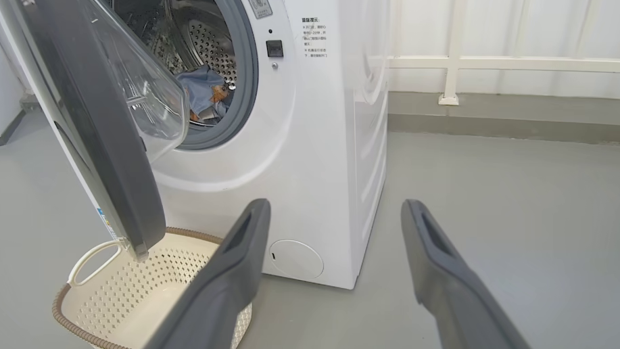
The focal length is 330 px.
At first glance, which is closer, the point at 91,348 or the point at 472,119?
the point at 91,348

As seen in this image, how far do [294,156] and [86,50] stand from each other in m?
0.299

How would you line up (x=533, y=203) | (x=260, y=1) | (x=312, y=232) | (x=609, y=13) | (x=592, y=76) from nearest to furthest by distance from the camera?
1. (x=260, y=1)
2. (x=312, y=232)
3. (x=533, y=203)
4. (x=609, y=13)
5. (x=592, y=76)

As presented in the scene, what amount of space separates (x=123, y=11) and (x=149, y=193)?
45.7 cm

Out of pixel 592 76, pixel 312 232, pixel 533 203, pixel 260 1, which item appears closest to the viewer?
pixel 260 1

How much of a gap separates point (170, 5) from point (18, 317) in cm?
71.1

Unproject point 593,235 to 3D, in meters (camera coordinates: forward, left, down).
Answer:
(0.695, -0.613, 0.134)

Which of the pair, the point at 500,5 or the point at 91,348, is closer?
the point at 91,348

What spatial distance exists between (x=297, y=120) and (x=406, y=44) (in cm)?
89.8

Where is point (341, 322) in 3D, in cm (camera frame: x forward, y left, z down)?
(58.9, -5.5, 25.3)

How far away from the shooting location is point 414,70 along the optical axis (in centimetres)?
123.0

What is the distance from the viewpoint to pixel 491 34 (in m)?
1.079

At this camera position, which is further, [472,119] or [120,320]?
[472,119]

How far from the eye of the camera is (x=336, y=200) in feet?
1.653

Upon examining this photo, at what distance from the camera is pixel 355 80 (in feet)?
1.480

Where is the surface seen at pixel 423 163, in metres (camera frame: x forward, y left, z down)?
(1.019, -0.350, -0.035)

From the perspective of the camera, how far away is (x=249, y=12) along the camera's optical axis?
1.324ft

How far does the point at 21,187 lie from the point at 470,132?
1.531 meters

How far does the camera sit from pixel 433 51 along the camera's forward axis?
1.152m

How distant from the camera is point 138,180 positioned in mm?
274

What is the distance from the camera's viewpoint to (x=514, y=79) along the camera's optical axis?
1.180 m

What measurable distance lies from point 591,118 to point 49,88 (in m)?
1.375

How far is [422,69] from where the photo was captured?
122.3 centimetres
